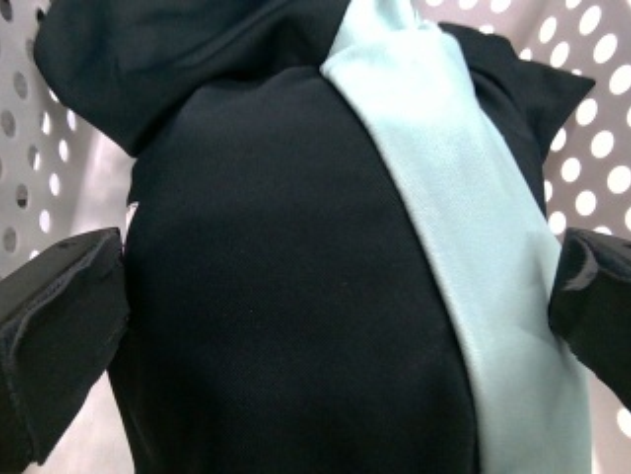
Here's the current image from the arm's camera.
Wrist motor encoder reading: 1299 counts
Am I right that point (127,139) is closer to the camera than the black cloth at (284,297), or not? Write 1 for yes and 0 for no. 0
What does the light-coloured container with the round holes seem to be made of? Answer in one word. Plastic
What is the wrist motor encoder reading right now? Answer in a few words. 1299 counts
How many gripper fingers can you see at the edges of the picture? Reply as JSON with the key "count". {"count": 2}
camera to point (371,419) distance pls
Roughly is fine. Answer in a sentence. As far as I can tell, point (371,419) is 8 cm from the camera.
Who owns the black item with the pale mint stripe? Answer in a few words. Can't tell from the photo.
